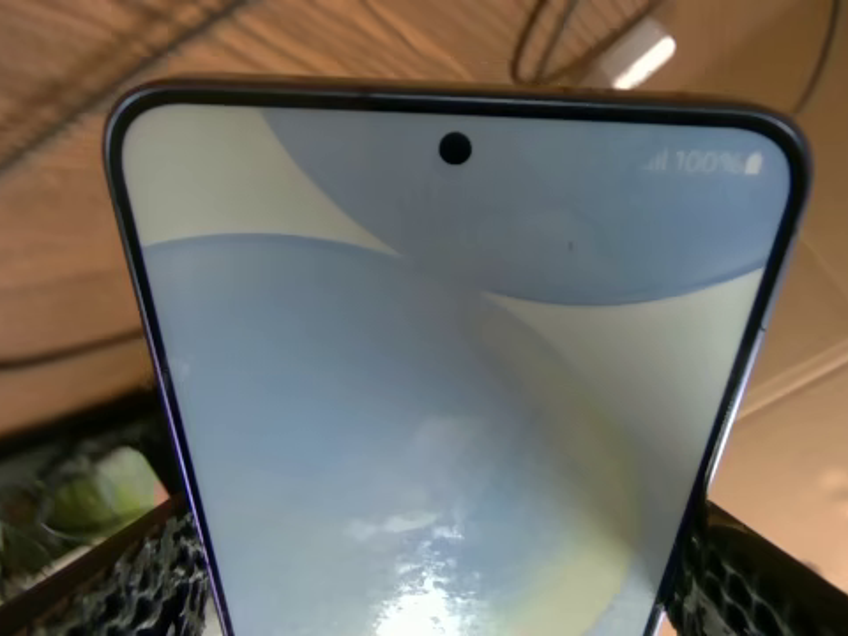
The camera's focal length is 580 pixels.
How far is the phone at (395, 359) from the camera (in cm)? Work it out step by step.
Real size: about 7.4 cm
Endpoints: (155, 355), (748, 367)
Size in pixels = sqrt((748 - 155)^2 + (367 - 355)^2) = 593 px
Distance from the camera = focal length * real size / size in pixels = 580 * 7.4 / 593 = 7.2 cm
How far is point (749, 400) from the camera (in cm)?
86.2
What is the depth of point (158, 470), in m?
0.486
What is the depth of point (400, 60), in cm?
28.1
